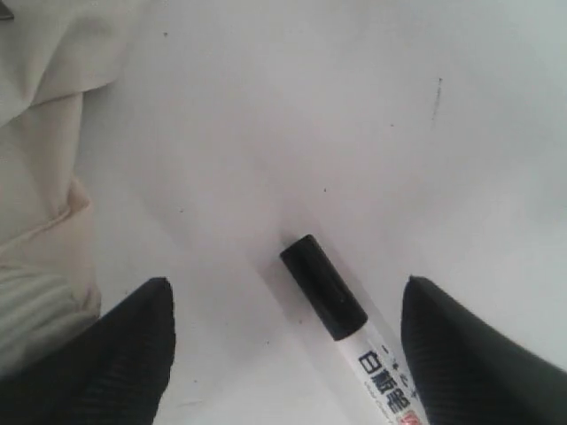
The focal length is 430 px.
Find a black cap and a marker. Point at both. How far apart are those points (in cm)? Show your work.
Black cap: pixel (341, 313), depth ≈ 15.3 cm
Marker: pixel (388, 385), depth ≈ 15.0 cm
Gap across the image ≈ 2.8 cm
Depth gap = 15.3 - 15.0 = 0.3 cm
Distance = √(gap across the image² + depth gap²) = √(2.8² + 0.3²) = 2.8 cm
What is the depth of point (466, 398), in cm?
8.3
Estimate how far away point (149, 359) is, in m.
0.100
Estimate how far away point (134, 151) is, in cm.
17.9
